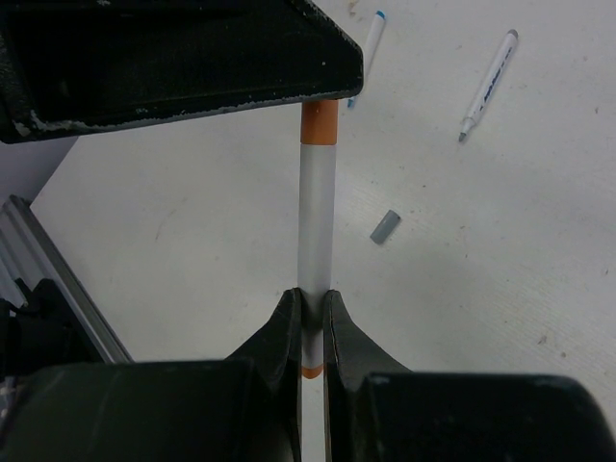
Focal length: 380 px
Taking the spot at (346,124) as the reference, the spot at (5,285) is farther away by 0.146 meters.
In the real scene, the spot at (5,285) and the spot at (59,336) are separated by 0.191 meters, point to point.
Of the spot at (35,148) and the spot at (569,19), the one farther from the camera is the spot at (35,148).
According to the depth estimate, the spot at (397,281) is 0.322 meters from the camera.
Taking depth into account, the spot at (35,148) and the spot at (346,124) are 0.501 meters apart.
